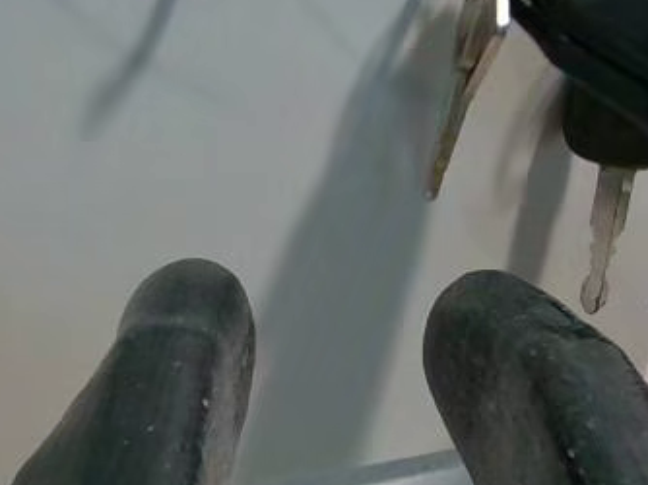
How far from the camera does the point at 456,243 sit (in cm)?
23.6

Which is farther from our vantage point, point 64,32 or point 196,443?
point 64,32

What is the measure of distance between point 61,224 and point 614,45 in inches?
4.94

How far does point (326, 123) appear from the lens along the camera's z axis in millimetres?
203

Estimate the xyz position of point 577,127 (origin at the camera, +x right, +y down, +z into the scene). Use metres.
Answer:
(0.072, -0.033, 0.238)

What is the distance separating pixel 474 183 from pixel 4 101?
127 millimetres

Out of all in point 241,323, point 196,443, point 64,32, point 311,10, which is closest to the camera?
point 196,443

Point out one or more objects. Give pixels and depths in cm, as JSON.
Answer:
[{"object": "keys", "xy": [470, 70], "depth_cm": 21.3}, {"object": "dark-headed key", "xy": [602, 218], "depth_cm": 25.5}]

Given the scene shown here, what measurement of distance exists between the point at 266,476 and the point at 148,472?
18.4cm

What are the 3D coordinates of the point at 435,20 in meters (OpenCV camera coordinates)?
(0.028, -0.056, 0.207)

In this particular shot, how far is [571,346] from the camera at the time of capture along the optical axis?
0.077m

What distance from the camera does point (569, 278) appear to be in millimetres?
262

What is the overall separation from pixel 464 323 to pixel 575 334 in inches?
0.62

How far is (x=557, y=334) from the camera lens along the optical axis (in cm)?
8.0

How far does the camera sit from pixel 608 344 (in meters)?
0.081

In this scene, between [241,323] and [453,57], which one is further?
[453,57]

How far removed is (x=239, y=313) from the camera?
92mm

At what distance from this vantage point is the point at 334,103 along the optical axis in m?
0.202
